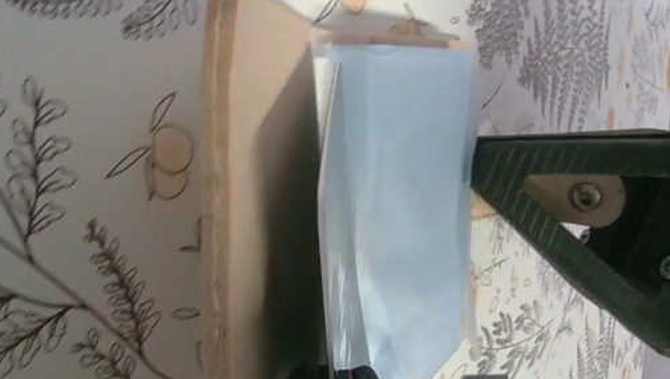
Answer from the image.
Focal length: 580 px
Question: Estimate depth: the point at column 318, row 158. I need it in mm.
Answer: 138 mm.

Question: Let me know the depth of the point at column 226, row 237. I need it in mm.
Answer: 104 mm.

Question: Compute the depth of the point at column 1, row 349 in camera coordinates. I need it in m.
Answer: 0.083 m.

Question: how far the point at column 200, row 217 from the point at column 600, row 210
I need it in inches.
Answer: 5.4 in.

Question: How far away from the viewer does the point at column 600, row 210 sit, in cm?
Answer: 18.8 cm.

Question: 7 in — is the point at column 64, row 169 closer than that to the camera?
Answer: Yes.

